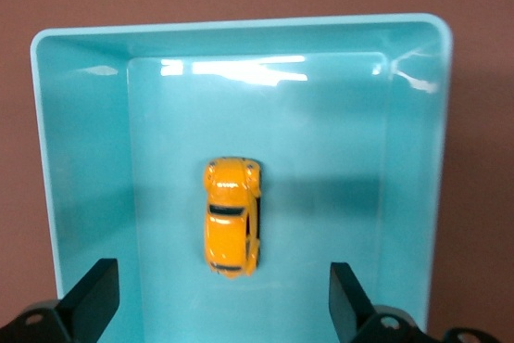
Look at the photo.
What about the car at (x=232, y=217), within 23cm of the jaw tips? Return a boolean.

true

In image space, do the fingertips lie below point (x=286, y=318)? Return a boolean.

false

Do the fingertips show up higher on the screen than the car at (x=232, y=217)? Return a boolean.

false

